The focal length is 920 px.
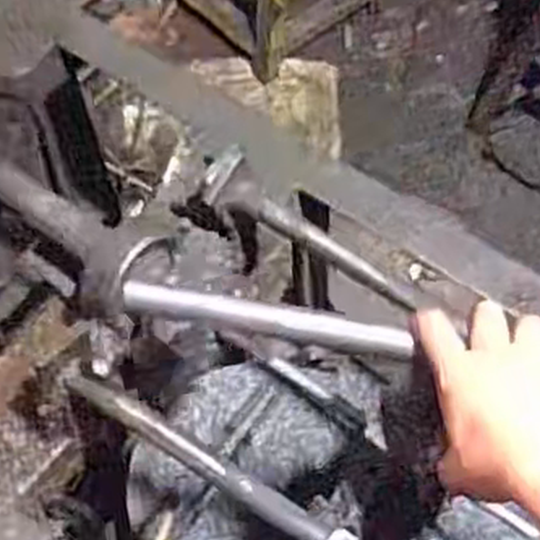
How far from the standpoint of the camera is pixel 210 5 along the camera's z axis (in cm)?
197.7

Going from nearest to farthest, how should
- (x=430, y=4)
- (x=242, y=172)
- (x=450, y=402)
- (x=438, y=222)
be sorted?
1. (x=450, y=402)
2. (x=242, y=172)
3. (x=438, y=222)
4. (x=430, y=4)

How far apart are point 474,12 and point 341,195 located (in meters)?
1.176

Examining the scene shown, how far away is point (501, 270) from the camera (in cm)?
81.8

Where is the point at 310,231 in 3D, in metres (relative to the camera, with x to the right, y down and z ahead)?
(0.034, -0.030, 0.752)

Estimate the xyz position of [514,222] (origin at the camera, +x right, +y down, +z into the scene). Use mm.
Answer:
(475, -91, 1773)

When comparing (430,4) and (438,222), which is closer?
(438,222)

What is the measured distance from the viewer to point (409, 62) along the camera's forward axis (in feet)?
6.418

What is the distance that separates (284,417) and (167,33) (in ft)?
3.917

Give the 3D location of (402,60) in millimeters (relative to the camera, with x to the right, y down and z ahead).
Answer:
(279, -426, 1961)

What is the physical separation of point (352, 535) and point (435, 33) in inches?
59.80

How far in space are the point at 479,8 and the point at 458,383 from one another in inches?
61.52

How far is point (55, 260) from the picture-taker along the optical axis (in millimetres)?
834

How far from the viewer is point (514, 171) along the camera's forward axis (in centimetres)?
175.4

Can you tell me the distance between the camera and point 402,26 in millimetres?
1951

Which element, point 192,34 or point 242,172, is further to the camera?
point 192,34

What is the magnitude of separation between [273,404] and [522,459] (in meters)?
0.544

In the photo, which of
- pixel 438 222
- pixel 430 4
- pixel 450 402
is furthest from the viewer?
pixel 430 4

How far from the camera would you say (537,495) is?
0.413 meters

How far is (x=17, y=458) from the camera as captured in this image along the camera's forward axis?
2.454ft

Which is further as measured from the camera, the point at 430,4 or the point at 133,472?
the point at 430,4

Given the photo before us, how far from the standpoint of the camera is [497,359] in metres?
0.514

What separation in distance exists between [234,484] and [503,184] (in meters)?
1.275
